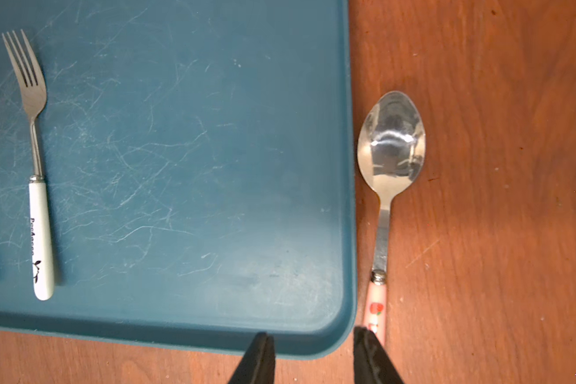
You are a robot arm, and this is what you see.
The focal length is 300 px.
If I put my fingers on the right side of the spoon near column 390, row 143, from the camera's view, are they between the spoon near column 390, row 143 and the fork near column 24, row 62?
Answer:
No.
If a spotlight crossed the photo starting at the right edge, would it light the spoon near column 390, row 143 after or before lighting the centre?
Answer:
Before.
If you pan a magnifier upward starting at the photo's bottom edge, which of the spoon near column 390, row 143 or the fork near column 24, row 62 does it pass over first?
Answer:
The spoon.
